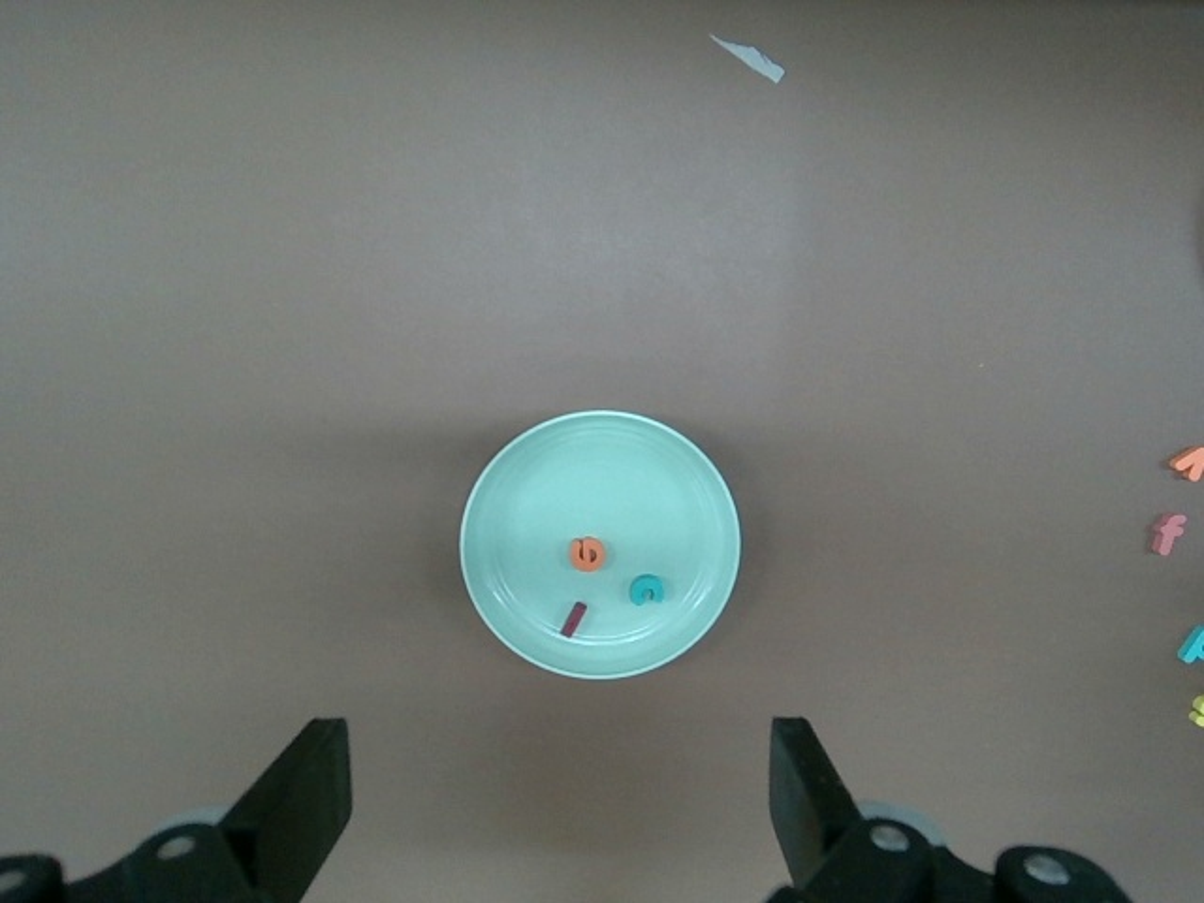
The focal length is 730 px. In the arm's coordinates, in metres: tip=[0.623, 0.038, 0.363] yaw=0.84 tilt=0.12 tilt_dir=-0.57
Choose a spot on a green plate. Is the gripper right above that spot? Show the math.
Green plate: pixel (612, 478)
Spot straight below the gripper: (582, 441)
Gap right in the picture ≈ 0.020 m
Gap up in the picture ≈ -0.029 m
Picture right, in the arm's axes = (cos(yaw), sin(yaw)) = (cos(0.84), sin(0.84)) = (0.667, 0.745)
Picture up, in the arm's axes = (-sin(yaw), cos(yaw)) = (-0.745, 0.667)
Move = gap right × picture right + gap up × picture up = 0.020 × (0.667, 0.745) + (-0.029) × (-0.745, 0.667) = (0.035, -0.004) m
New position = tip + move = (0.623, 0.038) + (0.035, -0.004) = (0.658, 0.034) m
Length of the move = √(0.035² + (-0.004)²) = 0.035 m
Lined up (within 0.02 m)? 0.035 ≥ 0.02, so no
